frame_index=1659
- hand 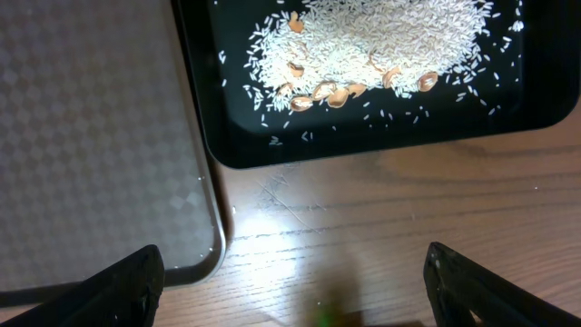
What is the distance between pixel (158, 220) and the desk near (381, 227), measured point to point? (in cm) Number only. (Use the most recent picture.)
21.5
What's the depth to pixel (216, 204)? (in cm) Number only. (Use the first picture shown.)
26.7
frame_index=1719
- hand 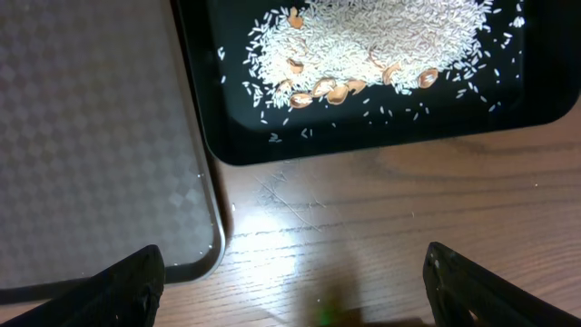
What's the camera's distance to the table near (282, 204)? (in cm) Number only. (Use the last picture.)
27.9
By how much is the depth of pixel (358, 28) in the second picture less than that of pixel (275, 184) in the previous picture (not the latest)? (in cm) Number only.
3.7
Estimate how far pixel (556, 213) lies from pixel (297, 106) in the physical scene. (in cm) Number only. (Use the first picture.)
25.6
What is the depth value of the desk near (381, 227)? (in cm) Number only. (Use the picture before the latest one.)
27.9
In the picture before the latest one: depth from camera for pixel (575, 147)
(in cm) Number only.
25.5
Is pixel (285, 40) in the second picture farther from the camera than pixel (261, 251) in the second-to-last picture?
No.
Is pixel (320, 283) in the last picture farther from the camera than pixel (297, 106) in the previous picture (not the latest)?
Yes.
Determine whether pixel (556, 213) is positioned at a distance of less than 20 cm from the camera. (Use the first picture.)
No.
